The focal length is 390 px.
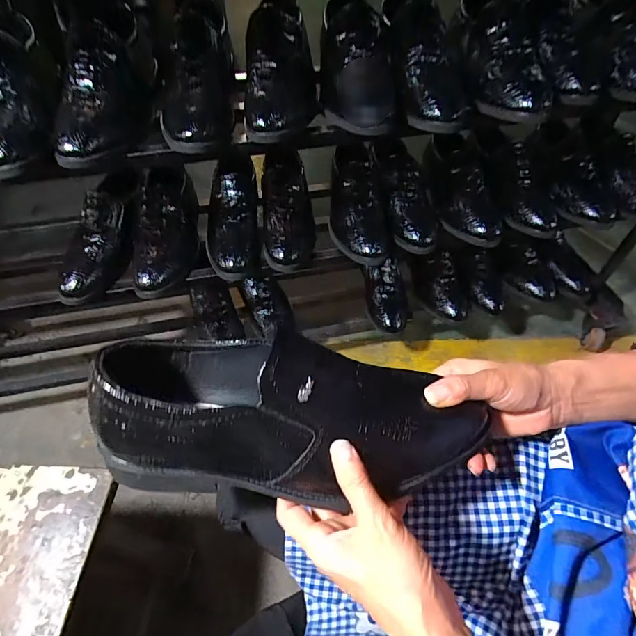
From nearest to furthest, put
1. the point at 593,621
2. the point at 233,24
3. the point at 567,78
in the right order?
the point at 593,621 → the point at 567,78 → the point at 233,24

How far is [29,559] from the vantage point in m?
0.373

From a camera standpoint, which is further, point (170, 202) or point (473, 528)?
point (170, 202)

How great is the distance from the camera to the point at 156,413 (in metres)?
0.239

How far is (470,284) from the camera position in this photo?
86.5 cm

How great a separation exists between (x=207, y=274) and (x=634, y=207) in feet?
2.539

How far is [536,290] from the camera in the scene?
0.880 meters

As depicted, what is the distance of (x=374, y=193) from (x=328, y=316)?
1.189 ft

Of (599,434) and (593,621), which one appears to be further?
(599,434)

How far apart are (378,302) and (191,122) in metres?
0.516

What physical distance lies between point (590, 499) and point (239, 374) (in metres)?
0.281

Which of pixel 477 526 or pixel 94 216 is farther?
pixel 94 216

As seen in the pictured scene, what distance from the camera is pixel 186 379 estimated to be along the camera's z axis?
30.8 cm

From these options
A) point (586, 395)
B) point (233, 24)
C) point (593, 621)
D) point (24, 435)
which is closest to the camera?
point (593, 621)

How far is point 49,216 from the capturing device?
133.1 cm

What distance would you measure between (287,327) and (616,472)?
0.605m

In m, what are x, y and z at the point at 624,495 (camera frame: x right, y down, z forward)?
(0.230, 0.134, 0.292)

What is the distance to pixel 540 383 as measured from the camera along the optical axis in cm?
30.0

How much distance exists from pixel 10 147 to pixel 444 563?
0.579m

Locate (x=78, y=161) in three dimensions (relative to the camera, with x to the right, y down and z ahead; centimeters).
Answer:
(-26.4, -17.3, 42.8)

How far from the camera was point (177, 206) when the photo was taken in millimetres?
649

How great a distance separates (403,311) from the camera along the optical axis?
850 mm

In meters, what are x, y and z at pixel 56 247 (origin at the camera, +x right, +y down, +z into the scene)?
(-0.744, -0.201, 1.108)
